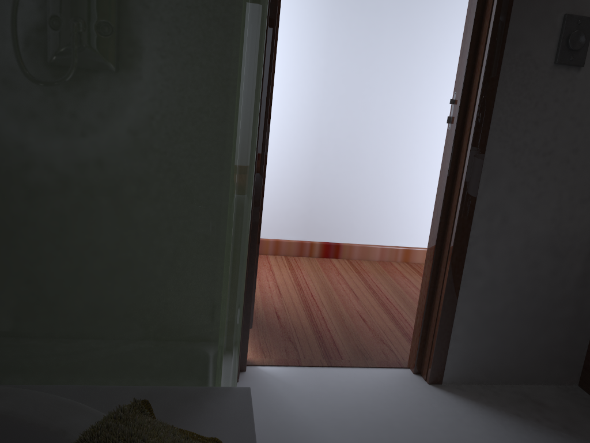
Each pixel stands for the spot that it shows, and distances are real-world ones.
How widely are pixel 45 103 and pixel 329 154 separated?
2.57 m

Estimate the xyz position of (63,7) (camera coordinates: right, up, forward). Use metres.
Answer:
(-0.39, 0.36, 0.85)

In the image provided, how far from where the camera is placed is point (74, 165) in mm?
917

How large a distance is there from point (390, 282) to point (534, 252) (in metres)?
1.27

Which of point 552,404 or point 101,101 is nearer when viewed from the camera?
point 101,101

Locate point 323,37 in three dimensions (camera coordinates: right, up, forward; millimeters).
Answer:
(177, 1142, 3169)

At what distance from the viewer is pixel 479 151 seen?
181 centimetres

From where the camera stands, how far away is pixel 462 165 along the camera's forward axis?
6.08 feet

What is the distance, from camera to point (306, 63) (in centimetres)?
319

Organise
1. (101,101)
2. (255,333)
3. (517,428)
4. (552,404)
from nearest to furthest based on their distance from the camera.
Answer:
(101,101)
(517,428)
(552,404)
(255,333)

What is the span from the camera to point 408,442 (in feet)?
5.43

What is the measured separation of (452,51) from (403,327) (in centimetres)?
187

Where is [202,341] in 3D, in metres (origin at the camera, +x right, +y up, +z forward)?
(-0.19, -0.24, 1.04)

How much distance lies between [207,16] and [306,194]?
253 cm

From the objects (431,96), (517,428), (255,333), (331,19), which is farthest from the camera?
(431,96)

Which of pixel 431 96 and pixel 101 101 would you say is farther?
pixel 431 96

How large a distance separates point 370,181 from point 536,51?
1742mm

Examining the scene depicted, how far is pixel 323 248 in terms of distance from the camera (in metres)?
3.48

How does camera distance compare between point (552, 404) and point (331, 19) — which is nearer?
point (552, 404)

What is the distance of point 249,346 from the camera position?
217cm

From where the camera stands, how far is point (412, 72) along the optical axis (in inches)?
130

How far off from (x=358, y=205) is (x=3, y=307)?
8.88 feet

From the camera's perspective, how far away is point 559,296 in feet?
6.61
